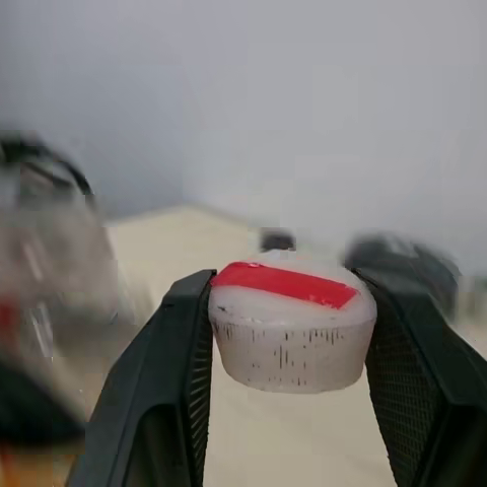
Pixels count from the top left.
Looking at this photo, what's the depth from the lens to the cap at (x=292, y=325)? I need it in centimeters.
roughly 7.4 cm
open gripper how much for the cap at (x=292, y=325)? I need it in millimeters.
roughly 32 mm
